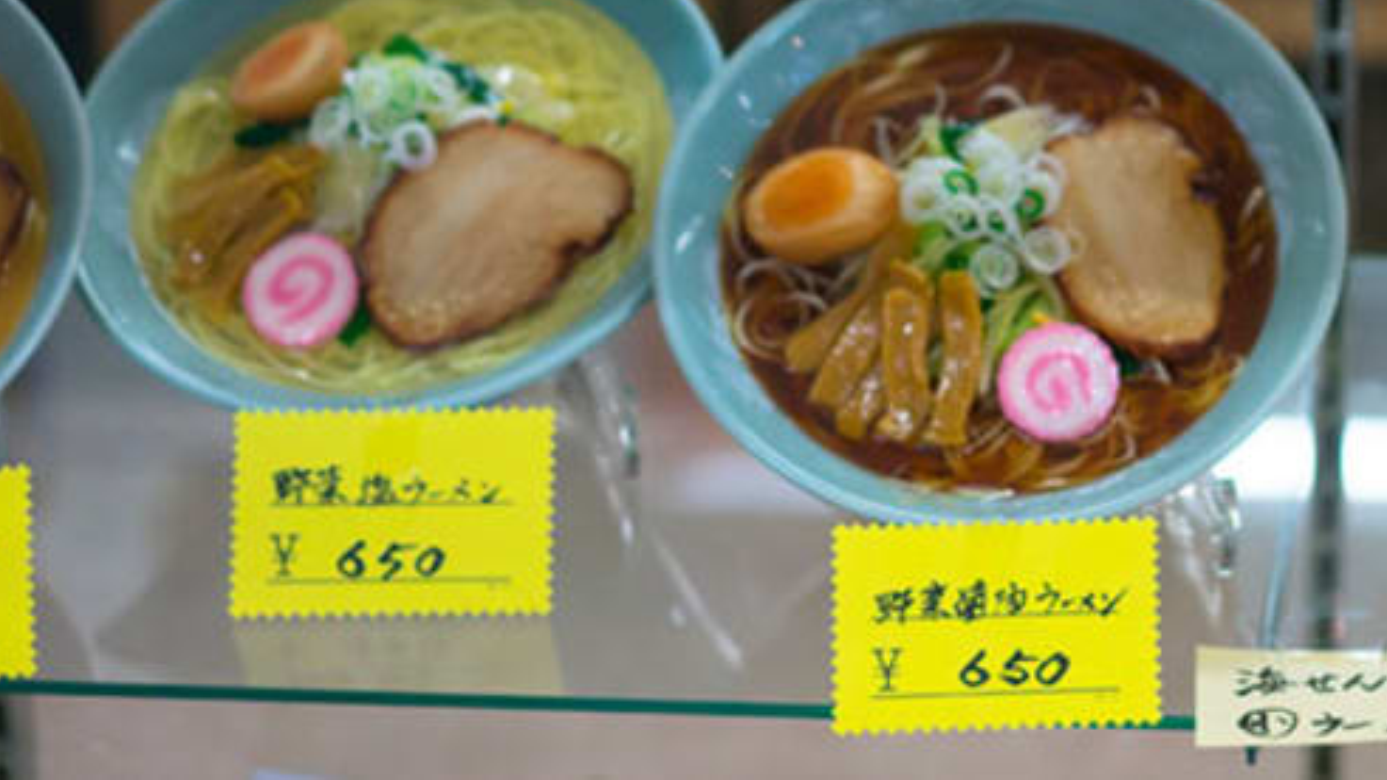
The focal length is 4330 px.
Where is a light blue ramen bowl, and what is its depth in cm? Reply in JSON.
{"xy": [998, 1], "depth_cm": 147.7}
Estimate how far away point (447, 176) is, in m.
1.42
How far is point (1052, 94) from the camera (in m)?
1.46
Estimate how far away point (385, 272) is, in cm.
140.0
